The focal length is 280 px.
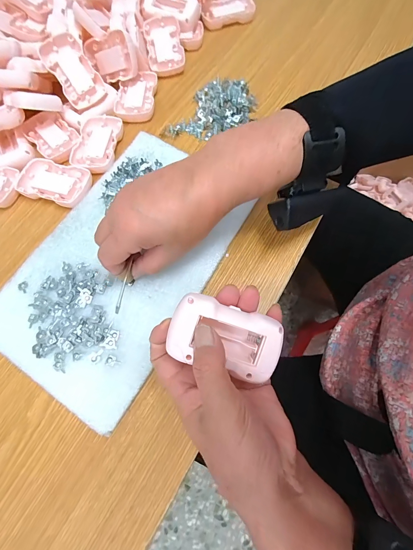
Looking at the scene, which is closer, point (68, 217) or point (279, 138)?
point (279, 138)

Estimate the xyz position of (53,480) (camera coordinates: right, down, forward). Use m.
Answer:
(-0.132, 0.178, 0.238)

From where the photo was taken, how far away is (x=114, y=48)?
0.383 meters

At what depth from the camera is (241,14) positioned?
467 millimetres

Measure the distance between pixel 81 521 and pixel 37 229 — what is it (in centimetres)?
29.9

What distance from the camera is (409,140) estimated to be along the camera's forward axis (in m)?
0.257

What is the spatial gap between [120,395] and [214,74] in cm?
47.4

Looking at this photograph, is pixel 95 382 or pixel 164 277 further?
pixel 164 277

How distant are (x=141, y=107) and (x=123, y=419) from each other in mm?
394

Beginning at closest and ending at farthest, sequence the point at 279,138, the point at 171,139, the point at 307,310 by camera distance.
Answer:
the point at 279,138 < the point at 171,139 < the point at 307,310

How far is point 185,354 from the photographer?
204 mm

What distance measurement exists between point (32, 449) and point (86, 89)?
1.429 ft

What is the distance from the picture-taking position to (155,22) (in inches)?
16.99

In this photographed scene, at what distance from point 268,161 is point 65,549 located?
0.348 metres

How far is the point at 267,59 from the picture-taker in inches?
17.32

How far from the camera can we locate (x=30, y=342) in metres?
0.272

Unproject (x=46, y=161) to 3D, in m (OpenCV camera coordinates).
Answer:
(-0.208, -0.148, 0.358)

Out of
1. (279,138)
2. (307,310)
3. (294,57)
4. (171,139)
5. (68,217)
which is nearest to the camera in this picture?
(279,138)

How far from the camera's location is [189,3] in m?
0.437

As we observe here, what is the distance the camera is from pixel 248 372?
20.7 cm

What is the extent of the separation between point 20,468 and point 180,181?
0.929 feet

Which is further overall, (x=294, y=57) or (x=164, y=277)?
(x=294, y=57)

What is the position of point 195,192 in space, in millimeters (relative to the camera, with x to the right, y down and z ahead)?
(-9, -65, 218)
